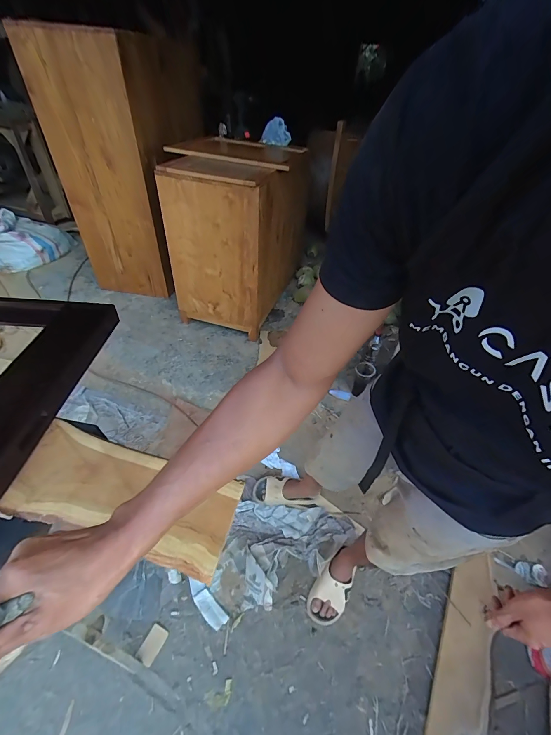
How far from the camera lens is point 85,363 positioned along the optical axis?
74.4 centimetres

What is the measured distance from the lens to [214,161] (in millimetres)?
1545

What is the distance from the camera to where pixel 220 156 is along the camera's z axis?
152.3 cm

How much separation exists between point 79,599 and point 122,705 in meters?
0.960

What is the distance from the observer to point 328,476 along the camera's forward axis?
33.02 inches

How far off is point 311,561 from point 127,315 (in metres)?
1.596

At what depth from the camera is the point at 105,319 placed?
80.7 centimetres

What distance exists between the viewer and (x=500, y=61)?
0.168 m

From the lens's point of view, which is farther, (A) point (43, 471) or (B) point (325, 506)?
(B) point (325, 506)

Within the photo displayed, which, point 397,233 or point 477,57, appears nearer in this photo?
point 477,57

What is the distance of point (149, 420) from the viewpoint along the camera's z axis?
1.507 metres

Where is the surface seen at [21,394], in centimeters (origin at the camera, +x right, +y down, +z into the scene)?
(-50.8, 5.3, 63.1)

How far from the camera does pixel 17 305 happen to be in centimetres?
80.5

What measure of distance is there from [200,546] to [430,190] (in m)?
0.507

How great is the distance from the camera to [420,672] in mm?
936

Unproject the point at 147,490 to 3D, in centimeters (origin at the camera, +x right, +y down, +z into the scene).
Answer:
(-13.3, 12.8, 32.8)

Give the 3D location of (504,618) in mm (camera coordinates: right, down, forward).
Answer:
(381, 417, 525)

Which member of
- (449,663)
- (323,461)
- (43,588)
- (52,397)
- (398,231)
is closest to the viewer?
(398,231)

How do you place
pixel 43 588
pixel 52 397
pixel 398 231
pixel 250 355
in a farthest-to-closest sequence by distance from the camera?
pixel 250 355 → pixel 52 397 → pixel 43 588 → pixel 398 231

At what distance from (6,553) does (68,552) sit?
0.298 m

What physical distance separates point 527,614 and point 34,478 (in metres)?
0.828

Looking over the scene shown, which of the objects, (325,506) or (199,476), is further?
(325,506)

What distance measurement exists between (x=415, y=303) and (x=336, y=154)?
216.6cm
